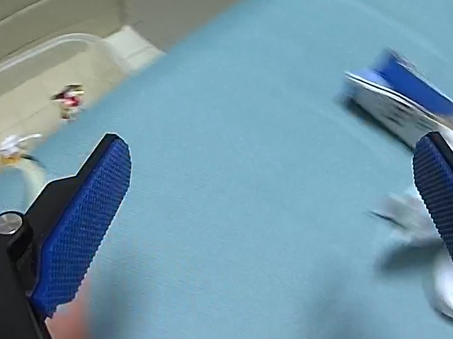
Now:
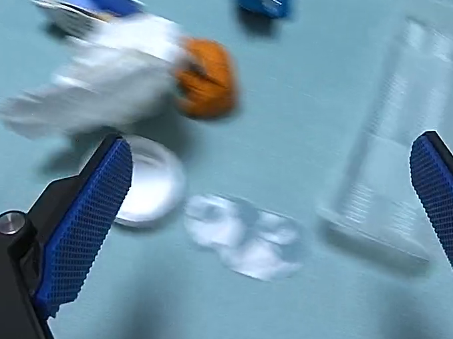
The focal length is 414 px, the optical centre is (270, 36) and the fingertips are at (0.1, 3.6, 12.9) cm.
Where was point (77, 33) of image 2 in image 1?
[394, 123]
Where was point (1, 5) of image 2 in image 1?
[281, 57]
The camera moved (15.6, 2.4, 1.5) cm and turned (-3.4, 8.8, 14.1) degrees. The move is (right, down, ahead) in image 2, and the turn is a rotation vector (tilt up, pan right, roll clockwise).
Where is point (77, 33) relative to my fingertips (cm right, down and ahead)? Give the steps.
In image 1: (394, 123)
Lens distortion: too large to triangulate
Estimated depth ≈ 22.4 cm
Right of the camera ≈ -11.3 cm
Down from the camera ≈ -0.2 cm
From the fingertips = (right, down, depth) − fingertips = (-11.3, -0.2, 22.4) − (0.1, 3.6, 12.9) = (-11.4, -3.8, 9.5) cm
Between the fingers? no
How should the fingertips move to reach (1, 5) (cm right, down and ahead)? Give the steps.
In image 1: (281, 57)
Lens distortion: too large to triangulate
Estimated depth ≈ 24.8 cm
Right of the camera ≈ -19.1 cm
Down from the camera ≈ -2.2 cm
From the fingertips = (right, down, depth) − fingertips = (-19.1, -2.2, 24.8) − (0.1, 3.6, 12.9) = (-19.2, -5.8, 11.9) cm
Between the fingers? no
